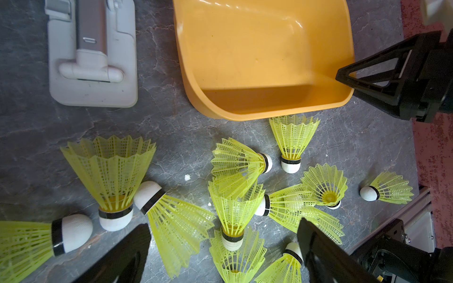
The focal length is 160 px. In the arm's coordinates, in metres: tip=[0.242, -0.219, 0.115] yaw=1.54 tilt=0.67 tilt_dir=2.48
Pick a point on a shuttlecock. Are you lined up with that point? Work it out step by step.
Shuttlecock: at (109, 163)
Going straight down, the gripper lands at: (187, 190)
Error right in the image ≈ -0.068 m
Error up in the image ≈ 0.036 m
Image right, in the arm's axes = (cos(yaw), sin(yaw)) = (cos(1.54), sin(1.54)) = (0.031, 1.000)
Image up, in the arm's axes = (-sin(yaw), cos(yaw)) = (-1.000, 0.031)
Move = error right × image right + error up × image up = -0.068 × (0.031, 1.000) + 0.036 × (-1.000, 0.031) = (-0.038, -0.067) m
Goal = tip + move = (0.242, -0.219) + (-0.038, -0.067) = (0.204, -0.286) m
Length of the move = √((-0.038)² + (-0.067)²) = 0.077 m
Lined up (within 0.02 m)? 0.077 ≥ 0.02, so no
